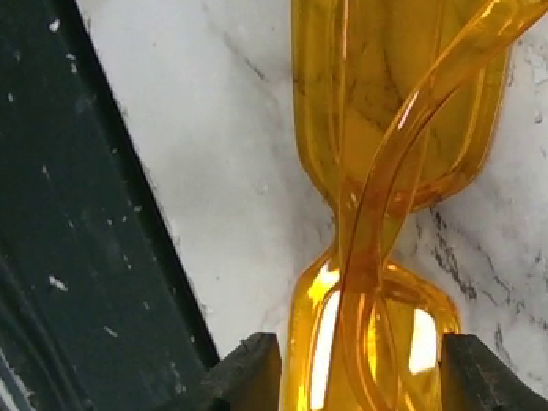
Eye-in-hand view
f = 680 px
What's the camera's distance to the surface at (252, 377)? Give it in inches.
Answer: 4.6in.
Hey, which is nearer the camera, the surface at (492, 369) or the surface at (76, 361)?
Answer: The surface at (492, 369).
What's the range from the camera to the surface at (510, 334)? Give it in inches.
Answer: 6.5in.
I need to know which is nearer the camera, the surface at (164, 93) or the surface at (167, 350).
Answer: The surface at (164, 93).
